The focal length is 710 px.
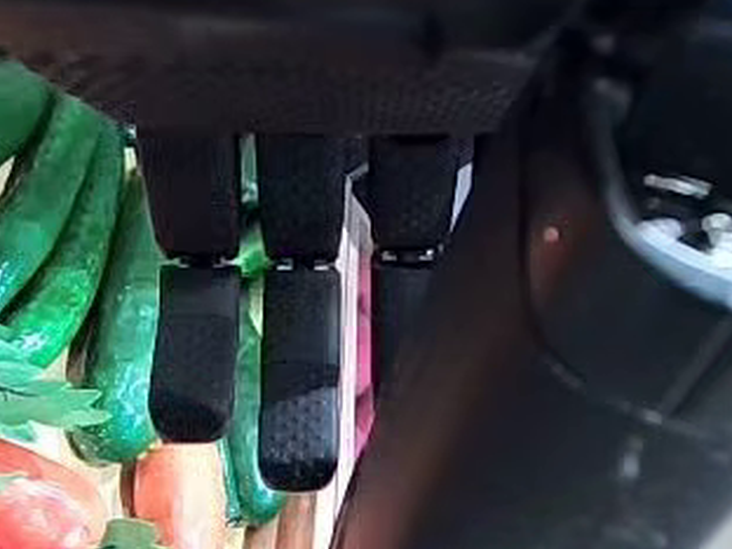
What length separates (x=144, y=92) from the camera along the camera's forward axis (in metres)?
0.07

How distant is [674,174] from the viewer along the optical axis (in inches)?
2.28

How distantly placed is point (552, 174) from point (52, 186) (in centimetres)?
31.9

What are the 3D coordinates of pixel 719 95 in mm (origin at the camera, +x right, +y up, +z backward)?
(26, 13, -55)

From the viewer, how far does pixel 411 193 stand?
142mm

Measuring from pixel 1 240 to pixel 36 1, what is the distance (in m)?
0.28

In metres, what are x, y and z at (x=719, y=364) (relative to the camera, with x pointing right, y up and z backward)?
(0.027, -0.007, -0.054)

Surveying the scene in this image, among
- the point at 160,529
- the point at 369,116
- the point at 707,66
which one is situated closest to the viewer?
the point at 707,66

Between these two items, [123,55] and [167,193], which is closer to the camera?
[123,55]

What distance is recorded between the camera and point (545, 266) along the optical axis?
0.185 feet

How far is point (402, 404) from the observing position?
2.90 inches

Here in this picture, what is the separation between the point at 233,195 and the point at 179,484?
219 mm

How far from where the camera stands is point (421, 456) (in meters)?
0.07

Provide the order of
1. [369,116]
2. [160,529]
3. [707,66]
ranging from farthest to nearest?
[160,529], [369,116], [707,66]

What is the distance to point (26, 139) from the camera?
338 mm

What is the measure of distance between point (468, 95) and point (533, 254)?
0.02 m

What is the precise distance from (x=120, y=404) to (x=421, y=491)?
26.8cm

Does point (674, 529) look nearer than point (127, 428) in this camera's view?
Yes

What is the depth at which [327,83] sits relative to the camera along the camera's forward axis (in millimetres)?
69

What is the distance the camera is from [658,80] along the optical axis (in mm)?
55

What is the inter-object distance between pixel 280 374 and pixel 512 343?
3.79 inches

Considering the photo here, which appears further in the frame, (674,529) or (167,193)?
(167,193)

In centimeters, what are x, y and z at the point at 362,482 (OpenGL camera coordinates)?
(0.0, -2.4, -8.2)
